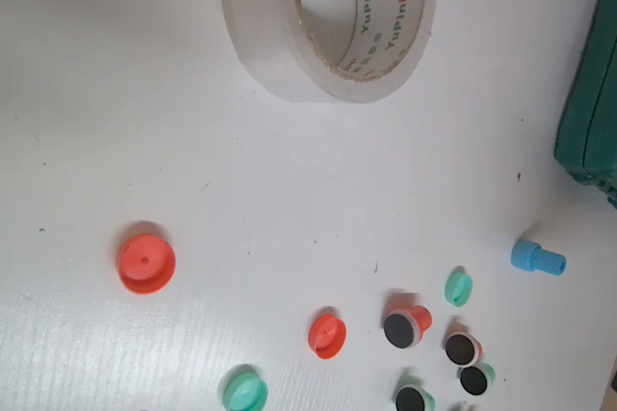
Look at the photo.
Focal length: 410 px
(1) If someone blew on the red round cap at column 147, row 255 from the side facing away from the middle of the photo, which way would it drift in the image, left or right? Format: JSON
Solution: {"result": "right"}
(2) Were the red round cap at column 147, row 255 exchanged with an item placed at the very middle of the picture, in which direction, right or left, would the item be carried? Format: JSON
Solution: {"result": "left"}
